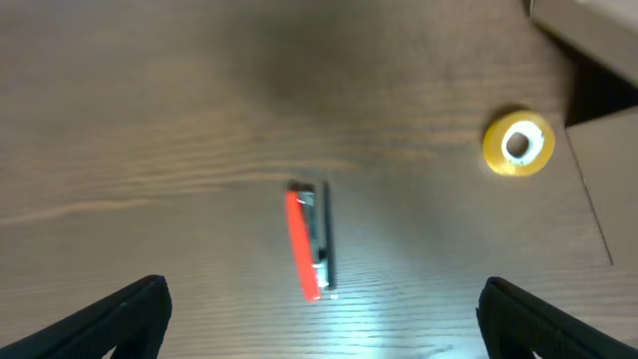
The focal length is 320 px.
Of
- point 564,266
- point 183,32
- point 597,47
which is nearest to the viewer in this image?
point 597,47

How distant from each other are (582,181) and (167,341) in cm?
43.6

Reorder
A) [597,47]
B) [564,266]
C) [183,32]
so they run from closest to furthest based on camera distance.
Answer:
[597,47]
[564,266]
[183,32]

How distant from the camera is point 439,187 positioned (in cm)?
30.8

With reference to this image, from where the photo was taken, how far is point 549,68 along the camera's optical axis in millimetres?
299

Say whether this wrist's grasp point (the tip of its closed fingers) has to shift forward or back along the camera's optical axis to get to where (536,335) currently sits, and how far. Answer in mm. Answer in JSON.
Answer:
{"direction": "back", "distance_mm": 26}

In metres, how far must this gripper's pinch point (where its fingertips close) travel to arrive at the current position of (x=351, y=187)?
0.225

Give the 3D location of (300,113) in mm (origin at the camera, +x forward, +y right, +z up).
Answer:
(322, -21, 66)

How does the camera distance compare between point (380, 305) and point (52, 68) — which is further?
point (52, 68)

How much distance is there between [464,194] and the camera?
1.004 feet

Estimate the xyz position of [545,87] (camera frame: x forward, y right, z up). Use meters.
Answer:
(0.299, 0.210, 0.086)

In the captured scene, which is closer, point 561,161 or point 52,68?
point 561,161

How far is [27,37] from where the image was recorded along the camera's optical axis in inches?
13.88

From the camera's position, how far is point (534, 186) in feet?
0.983

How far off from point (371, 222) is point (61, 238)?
1.092ft

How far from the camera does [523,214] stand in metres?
0.301

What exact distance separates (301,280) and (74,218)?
0.255 m

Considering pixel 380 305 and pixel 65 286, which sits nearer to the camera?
pixel 380 305

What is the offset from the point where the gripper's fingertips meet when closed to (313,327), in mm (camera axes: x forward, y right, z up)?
(224, -7, -112)

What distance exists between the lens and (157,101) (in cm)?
33.7

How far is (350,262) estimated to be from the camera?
12.45 inches

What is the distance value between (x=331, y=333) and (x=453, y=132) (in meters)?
0.228

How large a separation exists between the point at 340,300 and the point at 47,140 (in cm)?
35.8

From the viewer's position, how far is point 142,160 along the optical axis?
1.110 ft

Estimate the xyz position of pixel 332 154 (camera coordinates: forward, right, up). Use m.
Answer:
(0.319, 0.011, 0.025)

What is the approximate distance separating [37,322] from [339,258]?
1.108 ft

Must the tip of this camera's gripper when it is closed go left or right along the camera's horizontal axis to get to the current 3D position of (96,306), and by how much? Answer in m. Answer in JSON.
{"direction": "left", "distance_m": 0.049}
